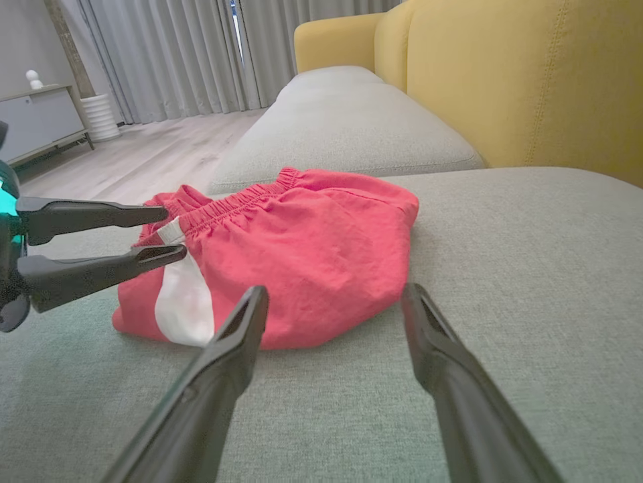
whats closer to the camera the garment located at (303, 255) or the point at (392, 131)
garment located at (303, 255)

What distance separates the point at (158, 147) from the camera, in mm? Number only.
2542

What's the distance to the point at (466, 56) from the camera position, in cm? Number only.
76.9

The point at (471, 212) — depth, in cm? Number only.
32.6

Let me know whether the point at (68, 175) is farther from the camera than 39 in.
yes

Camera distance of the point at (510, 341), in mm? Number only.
191

